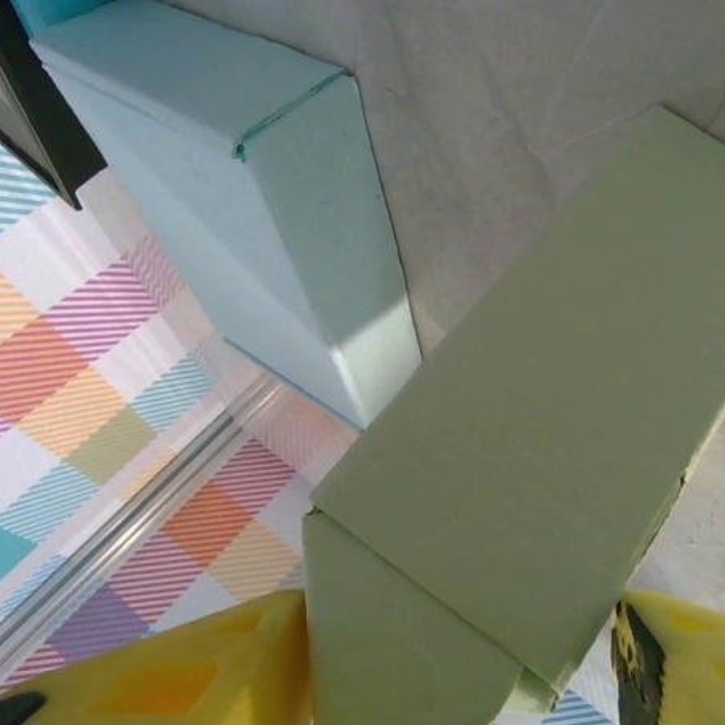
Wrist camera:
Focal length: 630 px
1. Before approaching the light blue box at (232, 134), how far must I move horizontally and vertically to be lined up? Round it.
left: 0.06 m, then up: 0.06 m
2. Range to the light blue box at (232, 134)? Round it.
0.16 m
